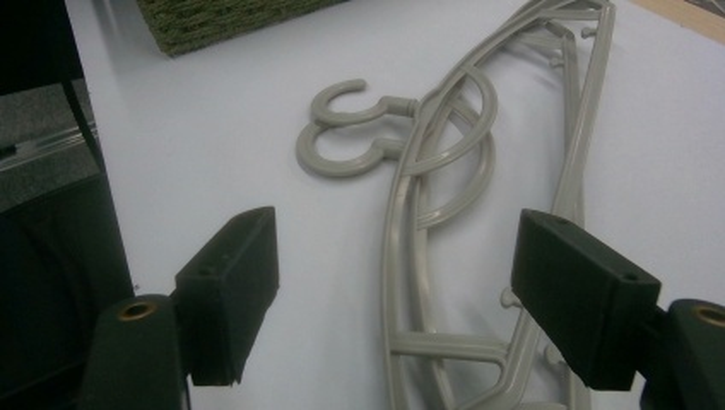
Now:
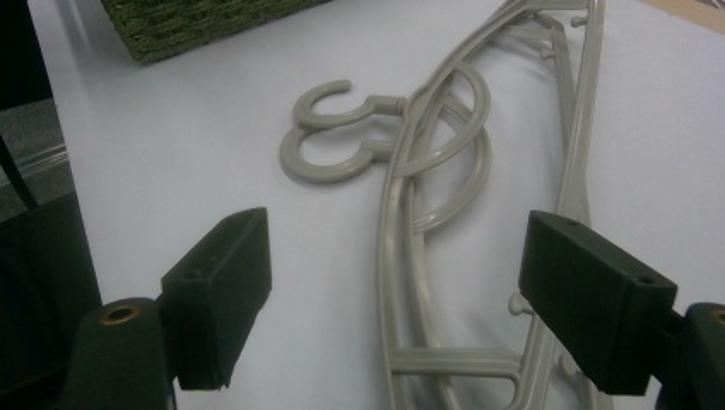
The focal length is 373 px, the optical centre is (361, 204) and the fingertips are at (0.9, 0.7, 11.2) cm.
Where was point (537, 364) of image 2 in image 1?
[522, 351]
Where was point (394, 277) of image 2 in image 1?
[397, 269]
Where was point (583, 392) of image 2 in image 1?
[564, 379]
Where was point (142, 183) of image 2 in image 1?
[168, 172]
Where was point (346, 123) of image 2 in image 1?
[360, 122]
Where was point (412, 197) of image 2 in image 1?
[418, 195]
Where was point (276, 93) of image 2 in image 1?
[294, 89]
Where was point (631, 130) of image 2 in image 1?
[632, 138]
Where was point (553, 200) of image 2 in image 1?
[550, 201]
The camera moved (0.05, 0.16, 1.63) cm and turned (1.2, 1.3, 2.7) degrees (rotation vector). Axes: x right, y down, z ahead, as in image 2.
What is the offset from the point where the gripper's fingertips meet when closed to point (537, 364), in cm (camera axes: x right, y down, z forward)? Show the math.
Match in image 1: (522, 351)
Lens distortion: small
Corrected for the turn = (522, 351) rotated by (-1.2, -1.3, -2.7) degrees = (520, 351)
Disparity in x = 520 − 537 = -17 px
Pixels from centre = 520 − 361 = 159 px
Depth = (focal length × move right − pixels from centre × move ahead) / disparity = (373 × 0.05 − 159 × 1.63) / (-17) = (18.65 − 259.17) / (-17) = -240.52 / (-17) = 14.1 cm
Right of the camera = (x − centre x) × depth / focal length = (537 − 361) × 14.1 / 373 = 6.7 cm
Down from the camera = (y − centre y) × depth / focal length = (364 − 204) × 14.1 / 373 = 6.0 cm
Offset = (right, down, depth) − fingertips = (6.7, 6.0, 14.1) − (0.9, 0.7, 11.2) = (5.8, 5.3, 2.9) cm
Between the fingers? no
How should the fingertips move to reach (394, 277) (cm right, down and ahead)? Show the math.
Match in image 1: (397, 269)
Lens distortion: small
Corrected for the turn = (397, 269) rotated by (-1.2, -1.3, -2.7) degrees = (392, 275)
Disparity in x = 392 − 394 = -2 px, too small to triangulate
Depth ≈ 19.1 cm
Right of the camera = (x − centre x) × depth / focal length = (394 − 361) × 19.1 / 373 = 1.7 cm
Down from the camera = (y − centre y) × depth / focal length = (277 − 204) × 19.1 / 373 = 3.7 cm
Offset = (right, down, depth) − fingertips = (1.7, 3.7, 19.1) − (0.9, 0.7, 11.2) = (0.8, 3.0, 7.9) cm
Between the fingers? no
